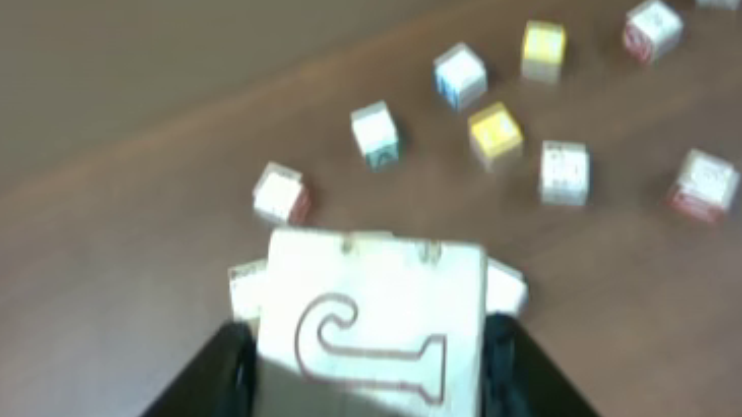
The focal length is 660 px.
Input: Assess: is the yellow cube at pixel (x=495, y=129) too wide for a finger spread of 8 cm?
Output: no
Input: which direction does the yellow cube at pixel (x=495, y=129) have to move sideways to be centered in the pic?
Output: left
